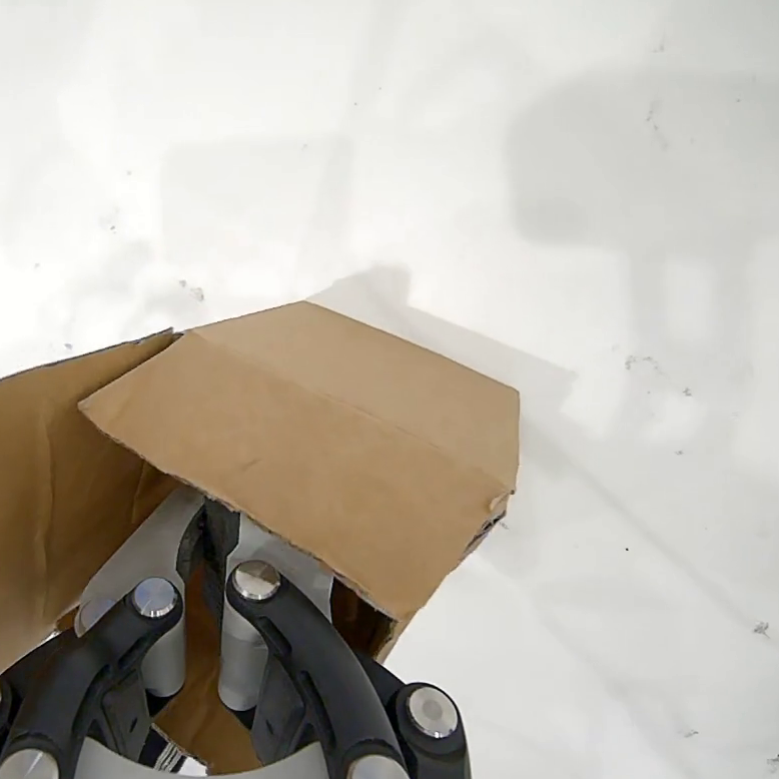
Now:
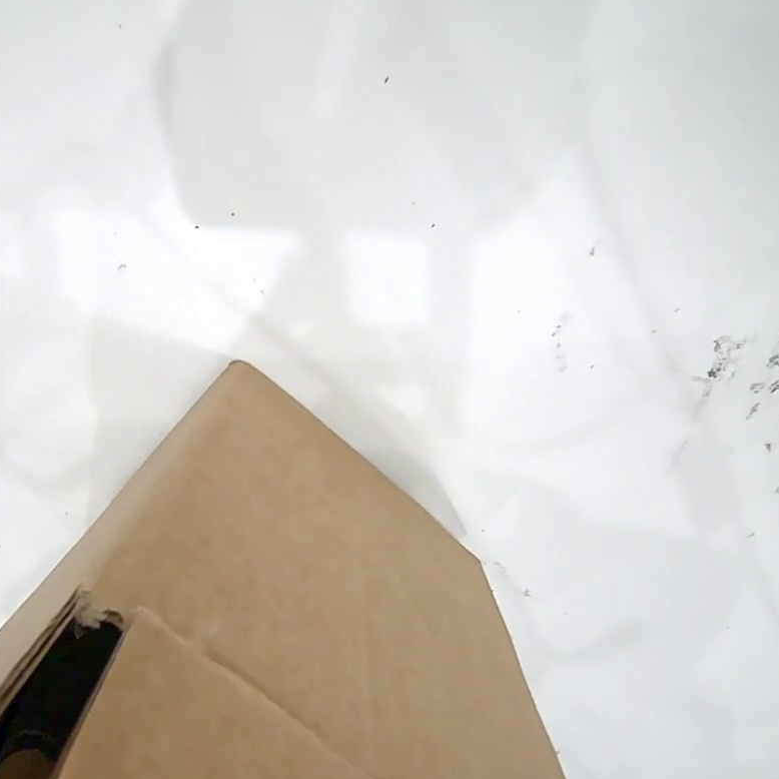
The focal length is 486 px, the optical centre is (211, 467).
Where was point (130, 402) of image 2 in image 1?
[323, 243]
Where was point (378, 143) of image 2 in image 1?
[482, 16]
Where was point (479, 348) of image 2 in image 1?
[585, 143]
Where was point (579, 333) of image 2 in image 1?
[668, 113]
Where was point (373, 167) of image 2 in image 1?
[481, 32]
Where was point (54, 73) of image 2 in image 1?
[284, 32]
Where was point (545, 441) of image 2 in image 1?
[664, 215]
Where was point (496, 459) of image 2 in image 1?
[621, 240]
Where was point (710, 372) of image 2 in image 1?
out of view
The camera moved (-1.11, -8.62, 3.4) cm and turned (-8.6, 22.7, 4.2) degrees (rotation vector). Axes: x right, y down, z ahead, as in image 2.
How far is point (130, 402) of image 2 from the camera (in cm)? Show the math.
In image 1: (323, 243)
Lens distortion: too large to triangulate
Depth ~ 11.6 cm
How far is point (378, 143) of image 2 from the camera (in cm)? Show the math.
In image 1: (482, 16)
Lens distortion: too large to triangulate
Depth ~ 8.0 cm
